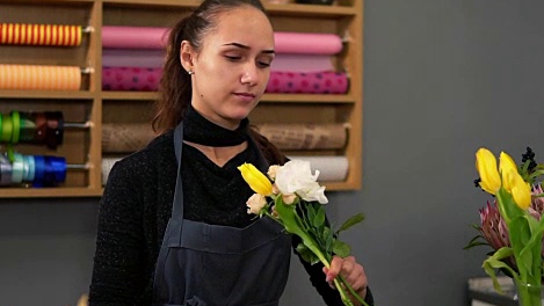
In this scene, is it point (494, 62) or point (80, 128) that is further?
point (494, 62)

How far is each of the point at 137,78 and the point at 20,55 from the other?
363 mm

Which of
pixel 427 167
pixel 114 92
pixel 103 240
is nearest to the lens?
pixel 103 240

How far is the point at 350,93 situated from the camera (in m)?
3.25

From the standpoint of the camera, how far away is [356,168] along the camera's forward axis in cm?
326

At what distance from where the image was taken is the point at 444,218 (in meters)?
3.50

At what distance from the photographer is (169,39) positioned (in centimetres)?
224

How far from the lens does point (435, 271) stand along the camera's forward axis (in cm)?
349

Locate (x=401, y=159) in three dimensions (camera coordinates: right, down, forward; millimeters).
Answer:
(451, 22, 3449)

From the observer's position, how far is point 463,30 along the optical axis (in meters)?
3.53

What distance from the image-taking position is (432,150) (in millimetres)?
3494

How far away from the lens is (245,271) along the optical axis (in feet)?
6.85

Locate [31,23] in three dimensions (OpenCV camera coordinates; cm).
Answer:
(-73, -39, 298)

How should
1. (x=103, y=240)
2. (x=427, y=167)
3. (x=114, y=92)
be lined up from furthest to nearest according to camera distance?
1. (x=427, y=167)
2. (x=114, y=92)
3. (x=103, y=240)

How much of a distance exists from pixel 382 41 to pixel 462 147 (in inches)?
19.2

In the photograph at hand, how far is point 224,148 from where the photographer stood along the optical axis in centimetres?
213

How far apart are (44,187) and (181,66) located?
89 cm

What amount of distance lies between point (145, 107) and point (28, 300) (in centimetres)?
70

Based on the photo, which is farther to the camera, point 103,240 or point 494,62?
point 494,62

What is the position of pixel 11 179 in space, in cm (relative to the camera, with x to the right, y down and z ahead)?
(-75, 8, 283)

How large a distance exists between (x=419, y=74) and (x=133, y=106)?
1.03 meters

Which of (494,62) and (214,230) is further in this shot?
(494,62)

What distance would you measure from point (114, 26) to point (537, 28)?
1578 millimetres
